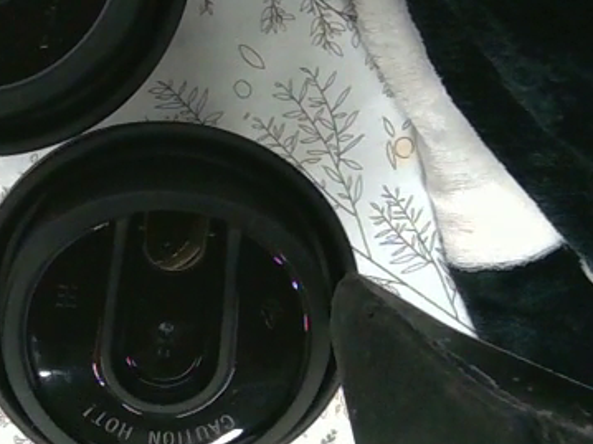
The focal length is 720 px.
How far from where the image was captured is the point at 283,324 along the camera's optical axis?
0.156 metres

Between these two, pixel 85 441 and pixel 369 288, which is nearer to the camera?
pixel 369 288

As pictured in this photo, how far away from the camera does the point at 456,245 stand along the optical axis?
0.876ft

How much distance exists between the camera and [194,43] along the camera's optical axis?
0.788 feet

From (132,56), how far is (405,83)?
118 millimetres

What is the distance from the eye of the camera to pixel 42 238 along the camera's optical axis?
140mm

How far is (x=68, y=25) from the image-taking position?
0.435 ft

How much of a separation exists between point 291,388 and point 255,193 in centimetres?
4.4

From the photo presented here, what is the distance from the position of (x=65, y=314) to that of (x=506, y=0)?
112 millimetres

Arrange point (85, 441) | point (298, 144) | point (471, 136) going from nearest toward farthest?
point (85, 441)
point (471, 136)
point (298, 144)

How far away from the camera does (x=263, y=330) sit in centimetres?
15.6

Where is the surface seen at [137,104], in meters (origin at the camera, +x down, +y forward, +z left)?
(-0.041, 0.241, 0.055)

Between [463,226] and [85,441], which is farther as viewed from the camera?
[463,226]

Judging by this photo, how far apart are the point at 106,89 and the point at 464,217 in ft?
0.493

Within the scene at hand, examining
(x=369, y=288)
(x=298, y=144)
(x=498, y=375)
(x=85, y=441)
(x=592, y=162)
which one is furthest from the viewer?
(x=298, y=144)

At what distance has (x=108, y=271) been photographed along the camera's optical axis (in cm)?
14.7

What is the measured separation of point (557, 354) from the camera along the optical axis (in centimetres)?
27.4

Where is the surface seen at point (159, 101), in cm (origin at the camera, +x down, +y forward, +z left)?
(-4.2, 24.2, 4.8)

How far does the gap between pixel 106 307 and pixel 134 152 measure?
0.111 feet

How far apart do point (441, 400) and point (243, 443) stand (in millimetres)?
75

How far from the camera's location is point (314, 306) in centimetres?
15.5

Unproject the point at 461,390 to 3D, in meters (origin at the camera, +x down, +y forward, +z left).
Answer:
(0.020, 0.092, -0.019)

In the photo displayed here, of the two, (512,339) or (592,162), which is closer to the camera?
(592,162)
